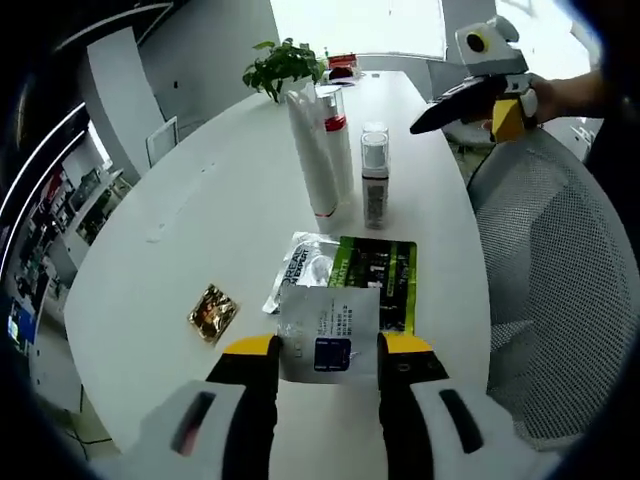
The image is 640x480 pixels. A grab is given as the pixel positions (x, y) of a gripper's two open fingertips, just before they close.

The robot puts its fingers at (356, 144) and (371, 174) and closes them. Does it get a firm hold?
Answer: No

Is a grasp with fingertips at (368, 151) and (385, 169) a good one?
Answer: No

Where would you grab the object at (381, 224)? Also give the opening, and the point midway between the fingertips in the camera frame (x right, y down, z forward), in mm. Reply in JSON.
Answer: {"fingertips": [[353, 156], [398, 158]], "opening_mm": 50, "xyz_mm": [56, -91, 216]}

